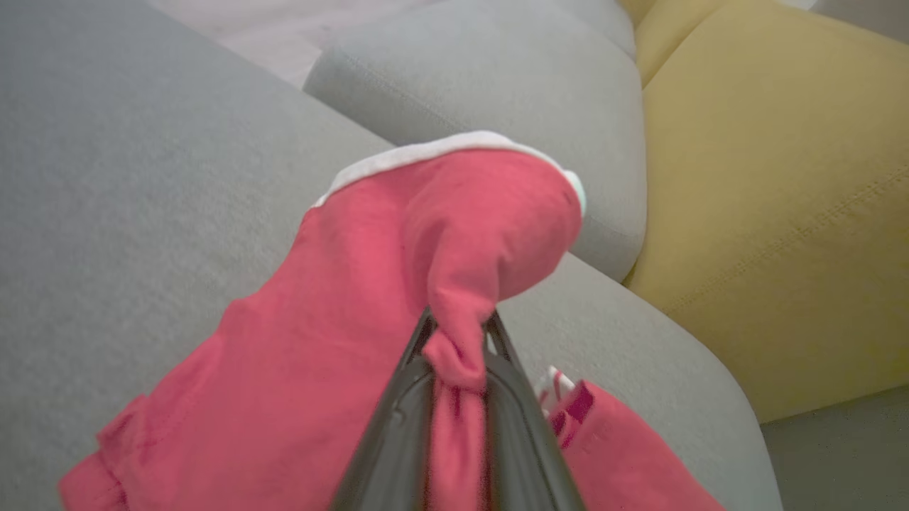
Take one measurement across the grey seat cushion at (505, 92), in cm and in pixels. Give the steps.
Real span: about 53.6 cm
Endpoints: (387, 20), (645, 177)
Apparent span = sqrt((645 - 387)^2 + (177 - 20)^2) = 302 px
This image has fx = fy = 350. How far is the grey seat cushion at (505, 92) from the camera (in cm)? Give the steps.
Depth = focal length * real span / apparent span = 350 * 53.6 / 302 = 62.1 cm
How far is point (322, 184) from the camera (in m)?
0.258
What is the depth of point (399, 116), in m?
0.469
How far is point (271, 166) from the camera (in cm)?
24.5
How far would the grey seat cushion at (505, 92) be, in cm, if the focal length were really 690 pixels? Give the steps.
Depth = focal length * real span / apparent span = 690 * 53.6 / 302 = 122.5 cm
